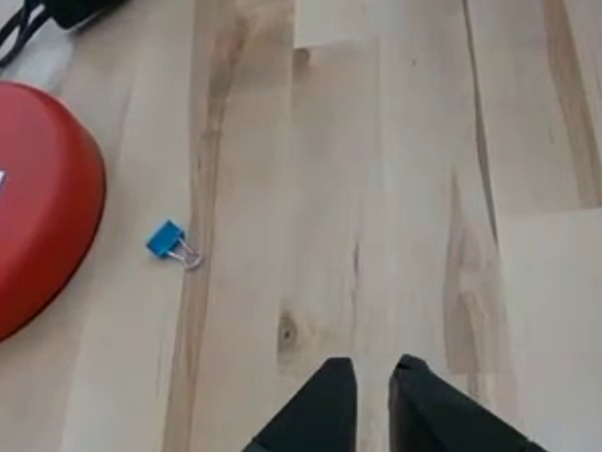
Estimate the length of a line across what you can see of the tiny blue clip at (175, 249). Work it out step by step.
Real span ~ 2.3 cm
Opposite edges: (156, 231), (193, 267)
Span in pixels = sqrt((193 - 156)**2 + (267 - 231)**2) = 52 px
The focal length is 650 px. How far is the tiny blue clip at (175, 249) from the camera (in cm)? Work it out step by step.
Depth = focal length * real span / span in pixels = 650 * 2.3 / 52 = 28.7 cm
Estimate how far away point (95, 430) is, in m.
0.256
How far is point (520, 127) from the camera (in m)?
0.276
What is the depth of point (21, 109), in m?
0.314
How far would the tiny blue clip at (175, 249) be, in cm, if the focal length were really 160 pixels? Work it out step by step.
Depth = focal length * real span / span in pixels = 160 * 2.3 / 52 = 7.1 cm
